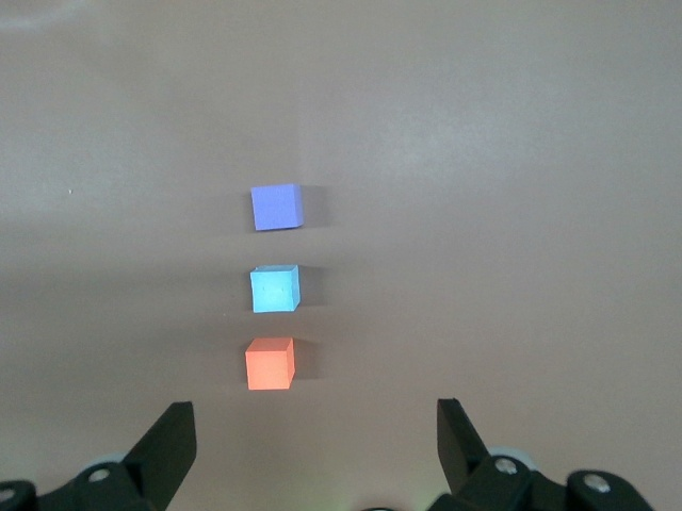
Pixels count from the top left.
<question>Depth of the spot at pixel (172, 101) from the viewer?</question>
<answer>Roughly 62.1 cm</answer>
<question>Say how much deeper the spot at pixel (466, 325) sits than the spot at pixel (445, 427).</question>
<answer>Roughly 50.1 cm</answer>
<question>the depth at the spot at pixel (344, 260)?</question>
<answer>Roughly 64.5 cm</answer>
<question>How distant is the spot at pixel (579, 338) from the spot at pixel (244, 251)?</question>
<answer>Roughly 54.3 cm</answer>
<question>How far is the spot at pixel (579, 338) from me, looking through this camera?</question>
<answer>Roughly 64.2 cm</answer>
